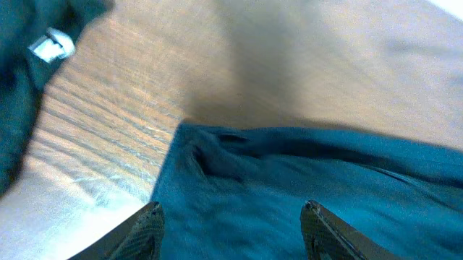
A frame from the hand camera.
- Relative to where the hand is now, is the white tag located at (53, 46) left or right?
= left
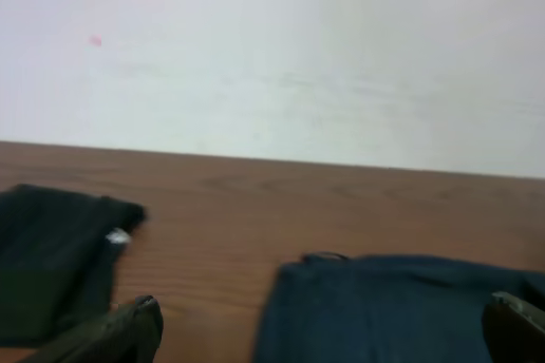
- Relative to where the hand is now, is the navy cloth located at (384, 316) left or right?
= right
